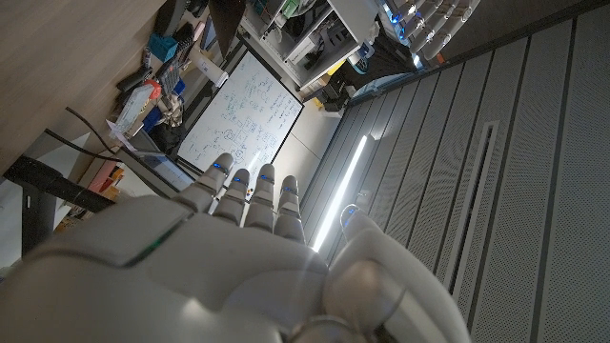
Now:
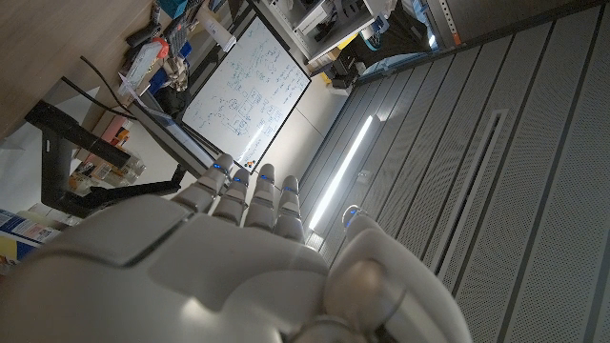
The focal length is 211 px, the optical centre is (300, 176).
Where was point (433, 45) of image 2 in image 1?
[418, 65]
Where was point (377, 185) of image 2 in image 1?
[378, 204]
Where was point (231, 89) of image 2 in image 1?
[225, 120]
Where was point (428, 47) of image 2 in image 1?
[413, 67]
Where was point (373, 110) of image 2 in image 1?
[366, 129]
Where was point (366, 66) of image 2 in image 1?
[356, 88]
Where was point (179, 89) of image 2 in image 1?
[174, 124]
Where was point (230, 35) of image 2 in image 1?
[222, 71]
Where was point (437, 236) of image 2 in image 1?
[446, 255]
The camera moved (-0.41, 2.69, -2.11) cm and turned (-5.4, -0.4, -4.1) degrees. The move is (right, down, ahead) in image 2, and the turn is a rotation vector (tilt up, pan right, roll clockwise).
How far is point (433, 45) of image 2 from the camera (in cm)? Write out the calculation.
In image 1: (418, 65)
Lens distortion: small, but non-square pixels can throw off triangulation
Depth by eye ≈ 192.0 cm
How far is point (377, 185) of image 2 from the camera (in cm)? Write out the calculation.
In image 1: (378, 204)
Lens distortion: small
With the camera's turn undone = (378, 204) rotated by (5.4, 0.4, 4.1) degrees = (377, 190)
Shift in y = 190 − 185 = 5 px, too small to triangulate
Depth by eye ≈ 172.6 cm
